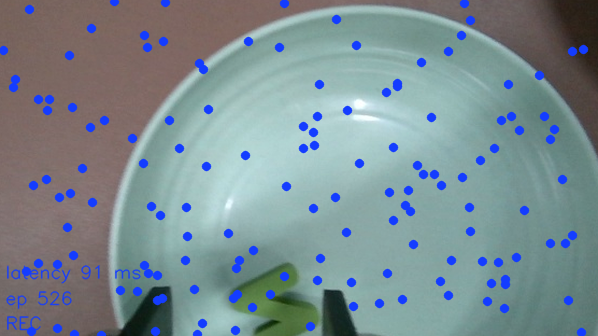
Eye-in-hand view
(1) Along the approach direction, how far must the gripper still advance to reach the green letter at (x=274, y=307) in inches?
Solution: 0.6 in
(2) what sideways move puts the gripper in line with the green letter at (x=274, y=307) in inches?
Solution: 0.4 in right
